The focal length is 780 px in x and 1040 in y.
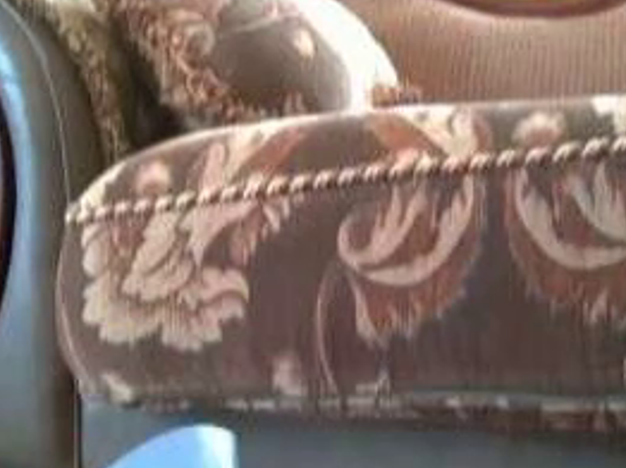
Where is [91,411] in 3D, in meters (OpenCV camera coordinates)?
(-0.252, 0.155, 0.904)

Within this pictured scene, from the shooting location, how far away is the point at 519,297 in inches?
25.38

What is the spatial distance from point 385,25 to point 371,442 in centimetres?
100.5

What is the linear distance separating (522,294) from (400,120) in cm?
17.7

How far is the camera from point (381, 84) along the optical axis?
143.9 cm

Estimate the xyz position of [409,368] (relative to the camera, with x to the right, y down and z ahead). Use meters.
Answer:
(0.086, 0.090, 0.678)

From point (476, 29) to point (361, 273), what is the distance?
0.988 m

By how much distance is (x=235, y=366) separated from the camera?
29.19 inches

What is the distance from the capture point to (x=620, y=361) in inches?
23.92

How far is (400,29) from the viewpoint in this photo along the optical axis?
163.1 centimetres

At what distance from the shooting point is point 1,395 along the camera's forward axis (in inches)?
36.97

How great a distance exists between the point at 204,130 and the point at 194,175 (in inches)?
5.18

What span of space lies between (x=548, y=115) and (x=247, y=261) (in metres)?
0.291

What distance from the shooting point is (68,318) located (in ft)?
2.690

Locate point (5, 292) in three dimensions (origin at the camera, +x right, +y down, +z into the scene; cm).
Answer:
(-35.3, 5.4, 93.3)

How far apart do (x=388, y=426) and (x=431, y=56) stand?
36.81 inches

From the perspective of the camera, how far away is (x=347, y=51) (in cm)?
114.5

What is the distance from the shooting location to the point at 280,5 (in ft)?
3.352
